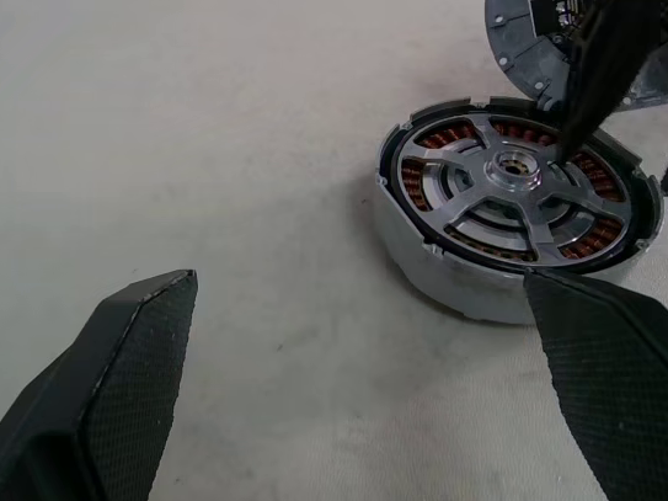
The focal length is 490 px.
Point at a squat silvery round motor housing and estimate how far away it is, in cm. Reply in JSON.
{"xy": [476, 204], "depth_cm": 14.1}
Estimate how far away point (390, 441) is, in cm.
11.7
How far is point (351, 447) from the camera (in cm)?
11.6
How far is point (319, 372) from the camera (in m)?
0.129
